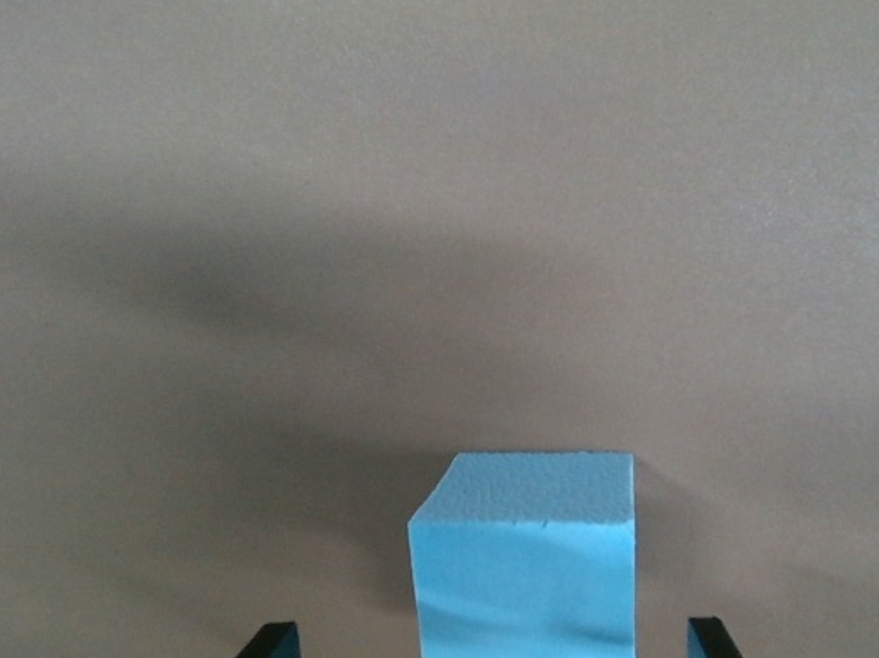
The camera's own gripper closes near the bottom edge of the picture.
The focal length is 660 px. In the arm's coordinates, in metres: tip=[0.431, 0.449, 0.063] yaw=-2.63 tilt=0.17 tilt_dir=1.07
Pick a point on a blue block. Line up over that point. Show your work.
Blue block: pixel (525, 535)
Going straight down, the gripper lands at: (495, 636)
Gap right in the image ~ 0.009 m
Gap up in the image ~ 0.030 m
Image right, in the arm's axes = (cos(yaw), sin(yaw)) = (cos(-2.63), sin(-2.63)) = (-0.872, -0.490)
Image up, in the arm's axes = (-sin(yaw), cos(yaw)) = (0.490, -0.872)
Move = gap right * image right + gap up * image up = 0.009 * (-0.872, -0.490) + 0.030 * (0.490, -0.872) = (0.007, -0.031) m
Target = tip + move = (0.431, 0.449) + (0.007, -0.031) = (0.438, 0.418) m
Distance to move = sqrt(0.007**2 + (-0.031)**2) = 0.032 m
Lined up to begin with (within 0.02 m)? 0.032 >= 0.02, so no
